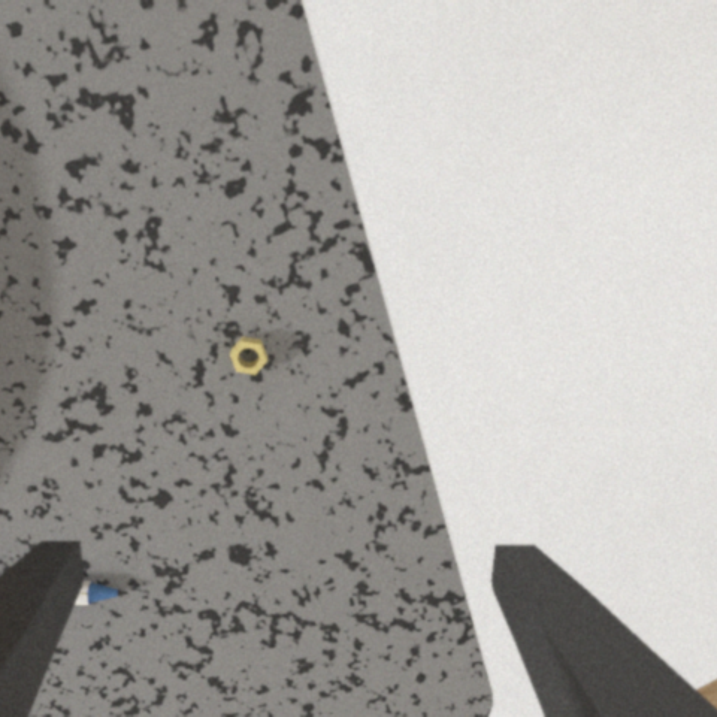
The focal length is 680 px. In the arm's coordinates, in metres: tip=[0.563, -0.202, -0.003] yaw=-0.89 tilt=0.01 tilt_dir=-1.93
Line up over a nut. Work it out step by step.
Nut: pixel (244, 365)
Spot straight below the gripper: (285, 375)
Offset right in the image ≈ -0.012 m
Offset up in the image ≈ 0.004 m
Image right, in the arm's axes = (cos(yaw), sin(yaw)) = (cos(-0.89), sin(-0.89)) = (0.629, -0.777)
Image up, in the arm's axes = (-sin(yaw), cos(yaw)) = (0.777, 0.629)
Move = offset right × image right + offset up × image up = -0.012 × (0.629, -0.777) + 0.004 × (0.777, 0.629) = (-0.004, 0.012) m
Target = tip + move = (0.563, -0.202) + (-0.004, 0.012) = (0.559, -0.190) m
Distance to move = √((-0.004)² + 0.012²) = 0.013 m
Already lined up (within 0.02 m)? 0.013 < 0.02, so yes
